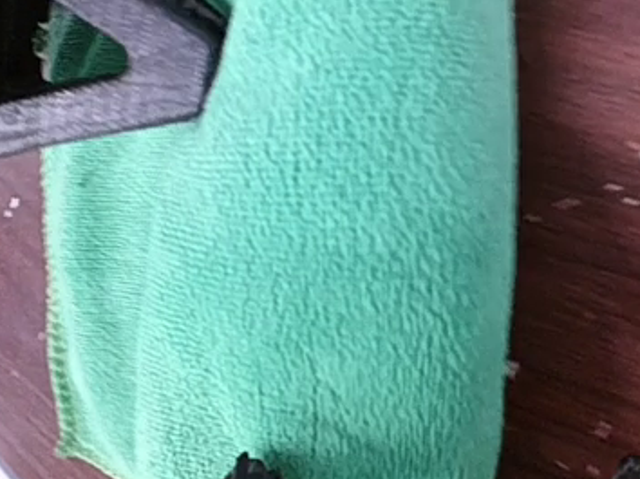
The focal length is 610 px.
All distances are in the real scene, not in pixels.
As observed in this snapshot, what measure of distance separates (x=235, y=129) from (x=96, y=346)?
0.311 feet

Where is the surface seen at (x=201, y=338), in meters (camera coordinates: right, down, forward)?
(-0.020, 0.017, 0.103)

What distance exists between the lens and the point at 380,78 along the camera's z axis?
87mm

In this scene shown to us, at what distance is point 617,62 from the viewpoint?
0.102 m

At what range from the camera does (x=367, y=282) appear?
90 millimetres

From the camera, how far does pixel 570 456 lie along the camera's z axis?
11.3cm

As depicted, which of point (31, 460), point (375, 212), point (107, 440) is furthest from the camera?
point (31, 460)

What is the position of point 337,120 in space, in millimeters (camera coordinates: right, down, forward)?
(2, -17, 88)

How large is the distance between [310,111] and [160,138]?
0.056m

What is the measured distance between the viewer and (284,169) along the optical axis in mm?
92

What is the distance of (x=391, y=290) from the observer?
0.292ft

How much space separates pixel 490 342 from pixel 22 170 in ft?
0.640

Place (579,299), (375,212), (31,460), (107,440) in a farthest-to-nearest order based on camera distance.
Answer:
1. (31,460)
2. (107,440)
3. (579,299)
4. (375,212)

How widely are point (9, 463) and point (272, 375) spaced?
0.225 metres

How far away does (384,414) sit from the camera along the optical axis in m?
0.091

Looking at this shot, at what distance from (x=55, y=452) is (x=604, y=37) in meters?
0.237

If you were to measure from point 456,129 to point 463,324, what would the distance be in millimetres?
29

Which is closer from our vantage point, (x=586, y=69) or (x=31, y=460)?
(x=586, y=69)

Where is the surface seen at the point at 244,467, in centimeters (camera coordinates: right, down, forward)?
(-1.3, 3.6, 9.4)

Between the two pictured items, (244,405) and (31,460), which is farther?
(31,460)

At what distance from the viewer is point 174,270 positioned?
0.349ft

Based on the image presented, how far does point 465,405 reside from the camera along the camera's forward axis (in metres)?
0.092
